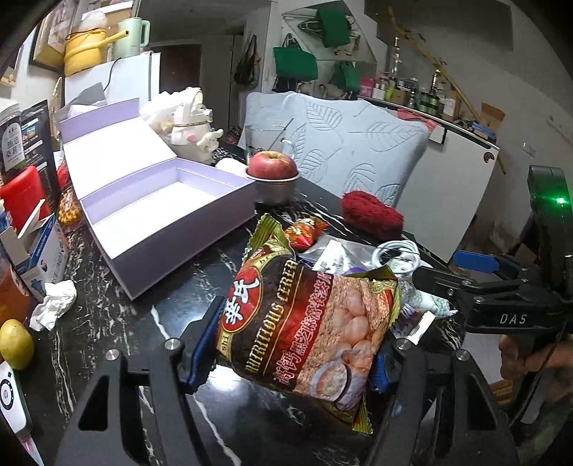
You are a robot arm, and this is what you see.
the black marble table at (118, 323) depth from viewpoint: 164 millimeters
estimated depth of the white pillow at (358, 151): 485 millimeters
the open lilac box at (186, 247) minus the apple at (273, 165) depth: -76 millimeters
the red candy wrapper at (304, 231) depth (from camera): 262 millimeters
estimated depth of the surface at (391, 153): 424 millimeters
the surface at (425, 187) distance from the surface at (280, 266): 1601 millimeters
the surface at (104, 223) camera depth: 277 millimeters
